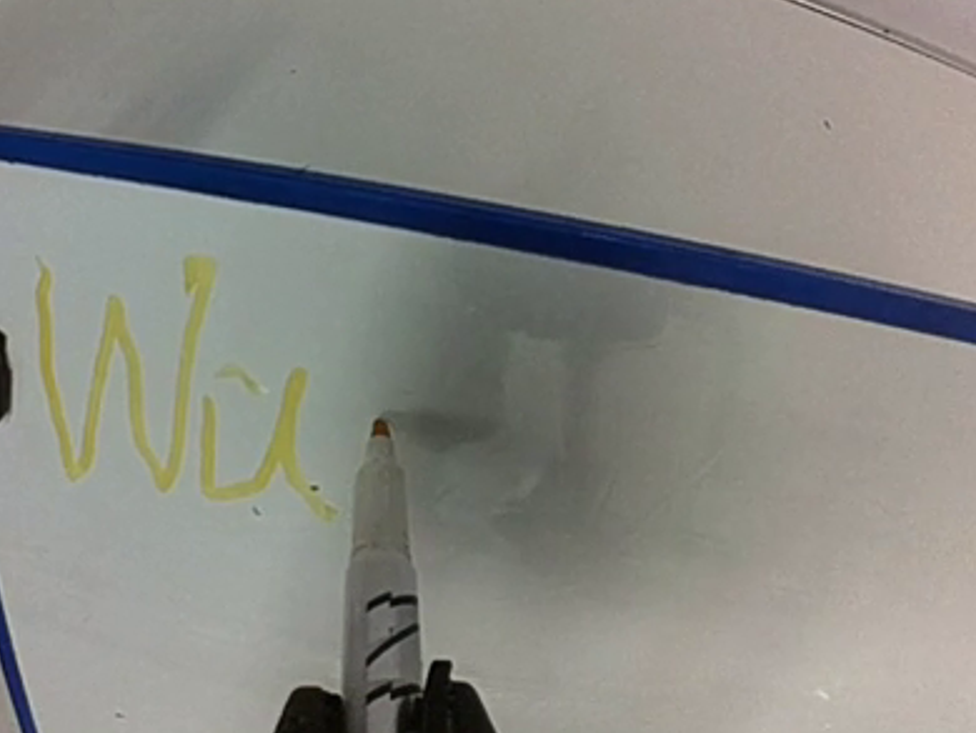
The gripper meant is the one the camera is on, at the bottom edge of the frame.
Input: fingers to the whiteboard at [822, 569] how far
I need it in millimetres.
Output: Estimated at 96 mm.
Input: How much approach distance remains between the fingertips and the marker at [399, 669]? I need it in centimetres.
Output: About 0.5 cm, forward only.
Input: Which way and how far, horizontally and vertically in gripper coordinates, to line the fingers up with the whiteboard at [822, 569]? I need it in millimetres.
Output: Move 82 mm right and 24 mm down.
